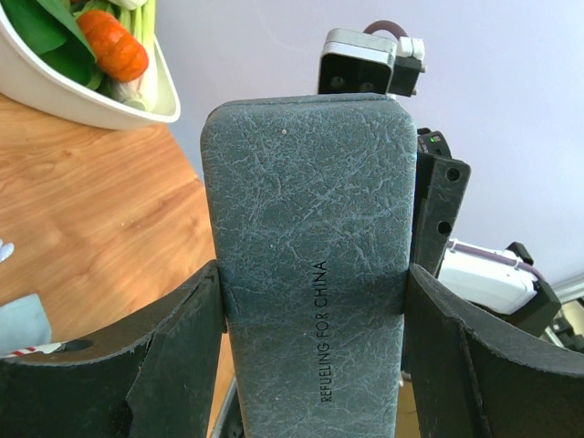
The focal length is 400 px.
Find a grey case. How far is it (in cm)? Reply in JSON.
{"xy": [310, 157], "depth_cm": 11.6}
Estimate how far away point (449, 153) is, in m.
0.315
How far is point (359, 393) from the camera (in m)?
0.150
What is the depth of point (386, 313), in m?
0.135
